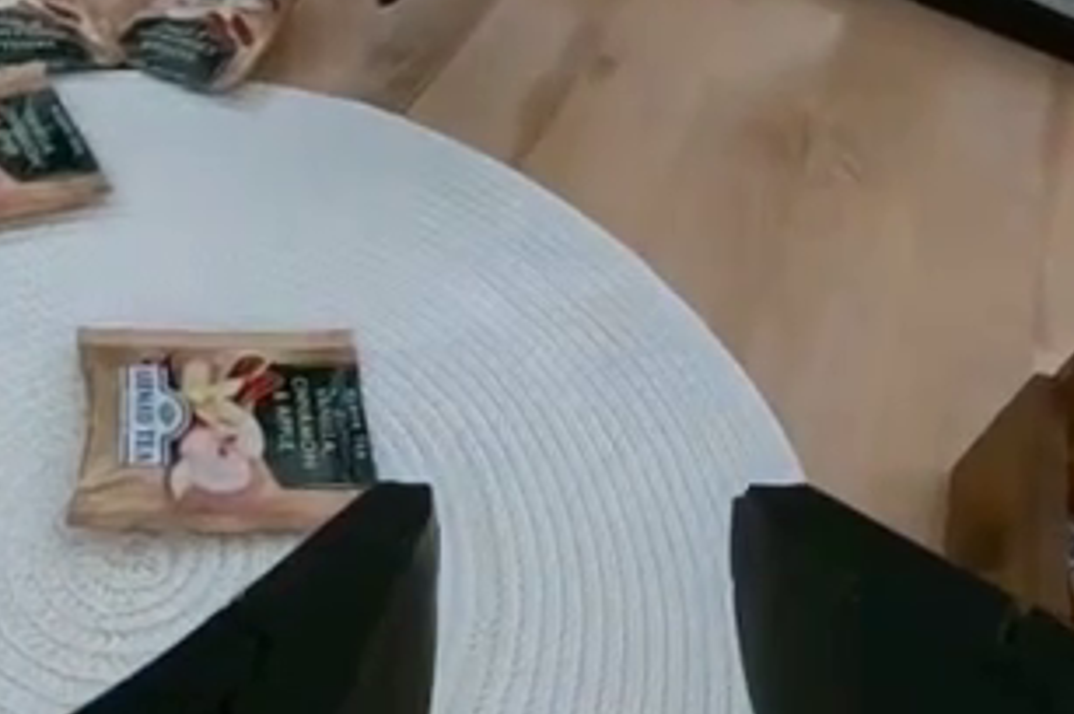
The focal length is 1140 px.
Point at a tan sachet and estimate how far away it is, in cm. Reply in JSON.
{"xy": [232, 449], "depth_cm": 28.7}
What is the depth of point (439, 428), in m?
0.312
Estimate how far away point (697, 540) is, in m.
0.304
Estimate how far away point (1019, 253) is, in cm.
41.8
